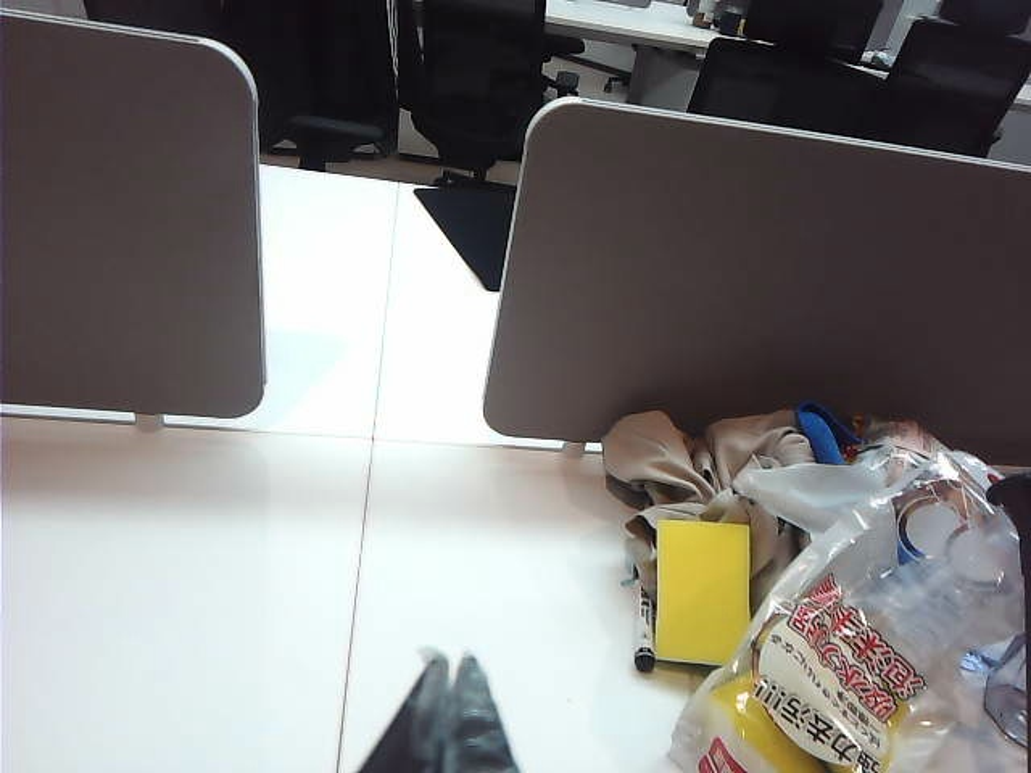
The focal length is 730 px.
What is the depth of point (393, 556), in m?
0.60
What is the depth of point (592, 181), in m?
0.57
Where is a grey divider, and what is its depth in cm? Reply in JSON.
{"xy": [706, 269], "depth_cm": 61.6}
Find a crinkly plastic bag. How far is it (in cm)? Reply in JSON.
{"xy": [843, 680], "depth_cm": 46.6}
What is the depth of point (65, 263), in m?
0.57
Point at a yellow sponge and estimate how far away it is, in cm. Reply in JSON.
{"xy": [703, 556], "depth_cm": 56.0}
